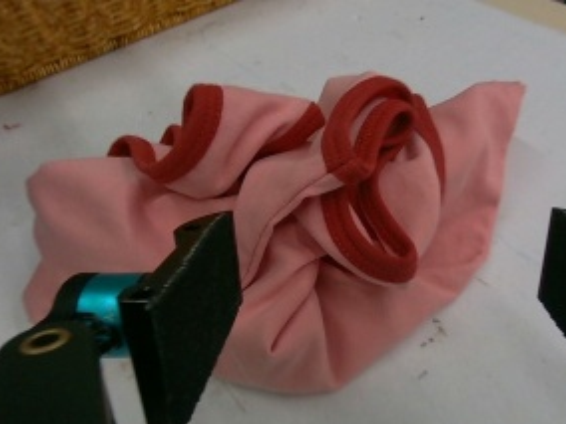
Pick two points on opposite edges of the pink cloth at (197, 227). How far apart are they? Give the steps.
Physical size ≈ 19.1 cm
Edges: (37, 222), (489, 238)
Size in pixels = sqrt((489 - 37)^2 + (238 - 222)^2) = 452 px
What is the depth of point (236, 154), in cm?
15.7
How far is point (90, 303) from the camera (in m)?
0.07
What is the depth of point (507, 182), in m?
0.23
